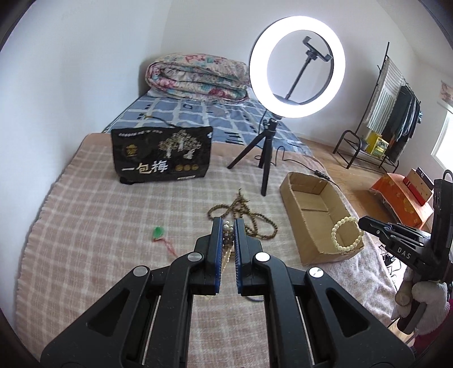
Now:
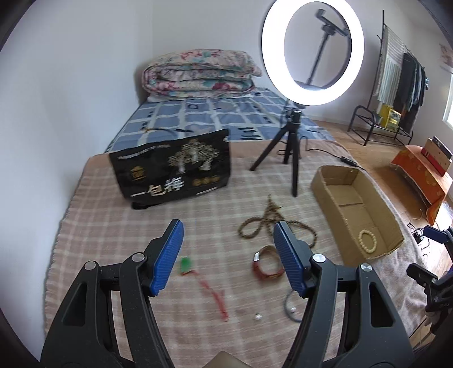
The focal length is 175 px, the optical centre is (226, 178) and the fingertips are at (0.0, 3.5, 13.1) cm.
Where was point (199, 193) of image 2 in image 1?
[179, 178]
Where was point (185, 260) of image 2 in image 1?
[158, 229]
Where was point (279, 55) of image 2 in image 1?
[262, 72]
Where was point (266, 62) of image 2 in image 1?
[252, 76]
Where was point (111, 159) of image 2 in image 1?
[111, 134]
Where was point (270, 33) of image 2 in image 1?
[258, 52]
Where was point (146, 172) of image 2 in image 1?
[138, 151]
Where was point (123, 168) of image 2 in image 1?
[121, 144]
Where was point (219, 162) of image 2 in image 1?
[200, 154]
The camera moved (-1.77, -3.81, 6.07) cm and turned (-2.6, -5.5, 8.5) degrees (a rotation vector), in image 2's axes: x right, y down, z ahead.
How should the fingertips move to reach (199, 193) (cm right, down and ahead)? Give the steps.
Match in image 1: (179, 178)
Lens distortion: small
Without the rotation = (179, 178) rotated by (2.6, 5.5, -8.5) degrees = (196, 176)
Disparity in y = 176 - 193 = -17 px
Pixels from centre = 176 - 178 = -2 px
Depth = (focal length × move down - pixels from centre × move ahead) / disparity = (175 × (-3.81) - (-2) × 6.07) / (-17) = (-666.75 - (-12.14)) / (-17) = -654.61 / (-17) = 38.5 cm
Right of the camera ≈ -6.1 cm
Down from the camera ≈ 3.4 cm
Offset = (right, down, depth) - fingertips = (-6.1, 3.4, 38.5) - (0.0, 3.5, 13.1) = (-6.1, -0.1, 25.4) cm
Between the fingers? no
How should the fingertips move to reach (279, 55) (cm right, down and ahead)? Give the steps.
Match in image 1: (262, 72)
Lens distortion: too large to triangulate
Depth ≈ 21.5 cm
Right of the camera ≈ 8.1 cm
Down from the camera ≈ -19.2 cm
Offset = (right, down, depth) - fingertips = (8.1, -19.2, 21.5) - (0.0, 3.5, 13.1) = (8.1, -22.7, 8.4) cm
Between the fingers? no
